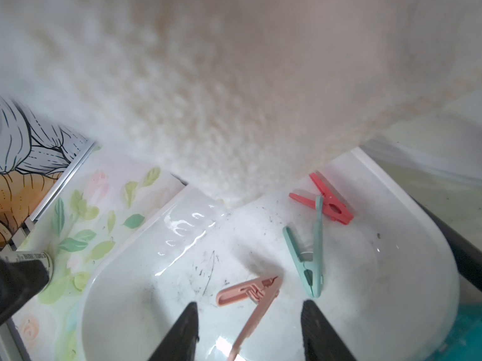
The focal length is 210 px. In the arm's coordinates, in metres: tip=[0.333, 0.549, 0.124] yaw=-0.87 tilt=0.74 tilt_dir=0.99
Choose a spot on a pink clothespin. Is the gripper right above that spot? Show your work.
Pink clothespin: at (260, 289)
Spot straight below the gripper: (278, 278)
Gap right in the picture ~ -0.018 m
Gap up in the picture ~ -0.009 m
Picture right, in the arm's axes = (cos(yaw), sin(yaw)) = (cos(-0.87), sin(-0.87)) = (0.645, -0.764)
Picture up, in the arm's axes = (-sin(yaw), cos(yaw)) = (0.764, 0.645)
Move = gap right * picture right + gap up * picture up = -0.018 * (0.645, -0.764) + (-0.009) * (0.764, 0.645) = (-0.018, 0.008) m
Goal = tip + move = (0.333, 0.549) + (-0.018, 0.008) = (0.315, 0.557) m
Distance to move = sqrt((-0.018)**2 + 0.008**2) = 0.01970 m
Lined up (within 0.02 m)? 0.01970 < 0.02, so yes
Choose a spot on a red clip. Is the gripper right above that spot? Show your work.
Red clip: at (335, 210)
Spot straight below the gripper: (278, 278)
Gap right in the picture ~ 0.051 m
Gap up in the picture ~ 0.055 m
Picture right, in the arm's axes = (cos(yaw), sin(yaw)) = (cos(-0.87), sin(-0.87)) = (0.645, -0.764)
Picture up, in the arm's axes = (-sin(yaw), cos(yaw)) = (0.764, 0.645)
Move = gap right * picture right + gap up * picture up = 0.051 * (0.645, -0.764) + 0.055 * (0.764, 0.645) = (0.075, -0.003) m
Goal = tip + move = (0.333, 0.549) + (0.075, -0.003) = (0.408, 0.546) m
Distance to move = sqrt(0.075**2 + (-0.003)**2) = 0.075 m
Lined up (within 0.02 m)? 0.075 >= 0.02, so no
